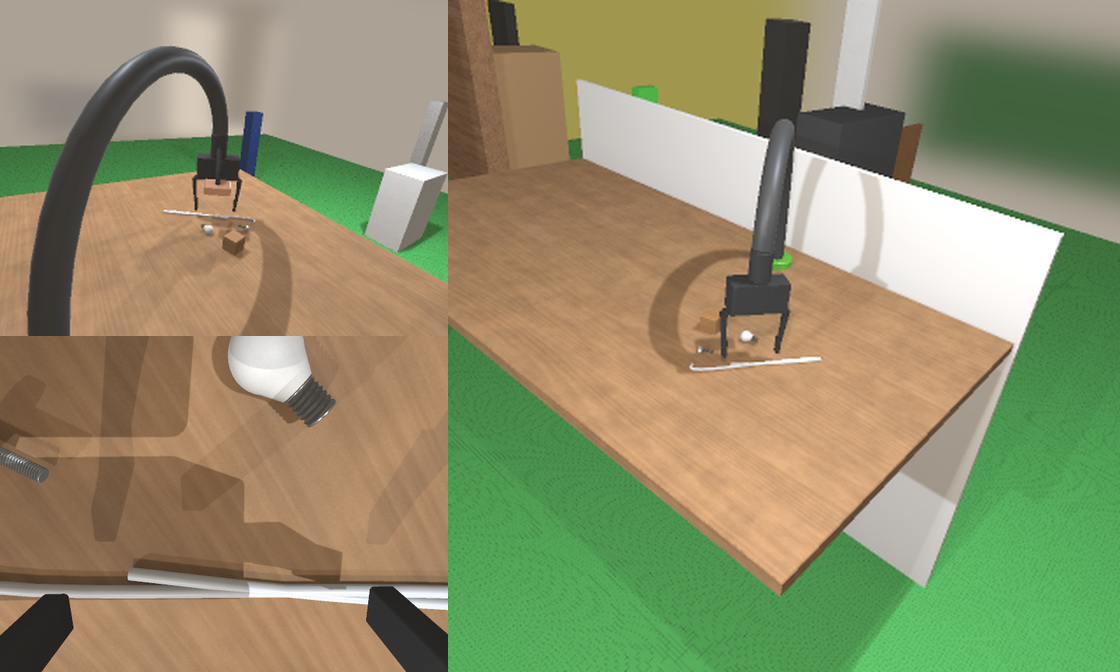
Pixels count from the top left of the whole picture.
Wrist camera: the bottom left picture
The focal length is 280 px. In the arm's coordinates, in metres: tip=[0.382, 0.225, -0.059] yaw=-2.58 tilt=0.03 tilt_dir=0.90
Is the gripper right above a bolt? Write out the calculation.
Bolt: pixel (23, 466)
Going straight down, the gripper lands at: (221, 573)
Error right in the picture ≈ -0.070 m
Error up in the picture ≈ 0.047 m
Picture right, in the arm's axes = (cos(yaw), sin(yaw)) = (cos(-2.58), sin(-2.58)) = (-0.846, -0.533)
Picture up, in the arm's axes = (-sin(yaw), cos(yaw)) = (0.533, -0.846)
Move = error right × picture right + error up × picture up = -0.070 × (-0.846, -0.533) + 0.047 × (0.533, -0.846) = (0.084, -0.002) m
Goal = tip + move = (0.382, 0.225) + (0.084, -0.002) = (0.466, 0.223) m
Length of the move = √(0.084² + (-0.002)²) = 0.084 m
Lined up (within 0.02 m)? 0.084 ≥ 0.02, so no
